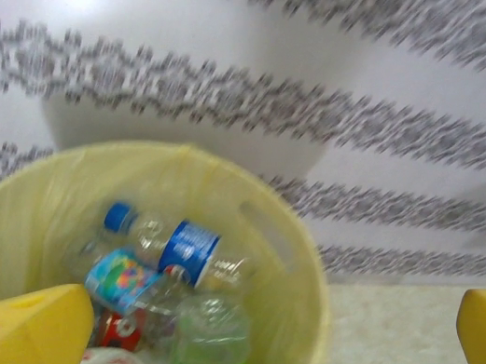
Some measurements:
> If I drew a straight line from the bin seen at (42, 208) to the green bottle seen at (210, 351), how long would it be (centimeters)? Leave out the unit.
18.8
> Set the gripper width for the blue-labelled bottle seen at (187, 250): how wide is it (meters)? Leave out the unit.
0.054
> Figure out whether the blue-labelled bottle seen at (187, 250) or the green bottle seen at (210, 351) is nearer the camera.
green bottle
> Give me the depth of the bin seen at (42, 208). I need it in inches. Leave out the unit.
12.3
